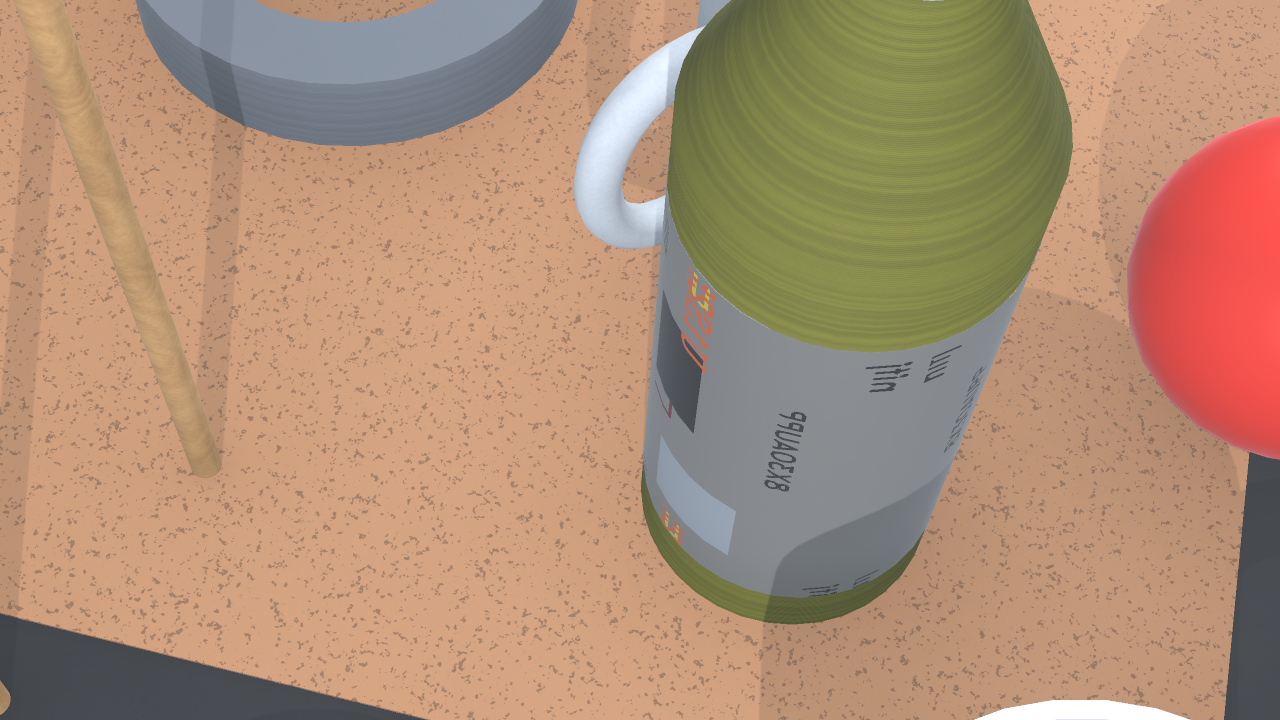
depth to the surface at 48,214	444 millimeters.
Distance (the surface at 412,181, the surface at 48,214)	84 millimeters.
estimated depth of the surface at 412,181	452 millimeters.
the surface at 1252,602 depth estimate	408 millimeters.
range offset the surface at 88,223 behind the surface at 631,130	69 millimeters.
the surface at 1119,648 z distance from camera	401 millimeters.
depth to the surface at 1114,206	456 millimeters.
